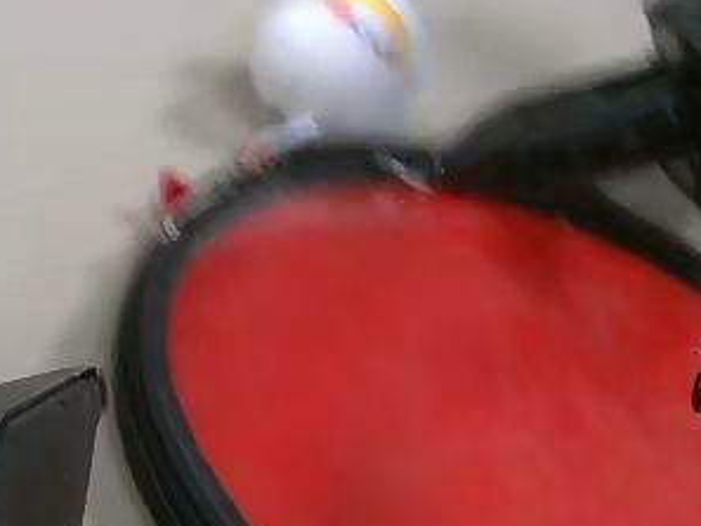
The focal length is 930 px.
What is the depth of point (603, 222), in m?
0.270
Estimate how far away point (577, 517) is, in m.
0.198
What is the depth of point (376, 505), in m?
0.188
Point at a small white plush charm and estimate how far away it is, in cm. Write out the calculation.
Position in the image: (336, 57)
Edges: (250, 55), (421, 35)
Apparent size = sqrt((421 - 250)**2 + (55 - 35)**2) = 172 px
Physical size ~ 5.4 cm
Depth = focal length * physical size / apparent size = 930 * 5.4 / 172 = 29.2 cm
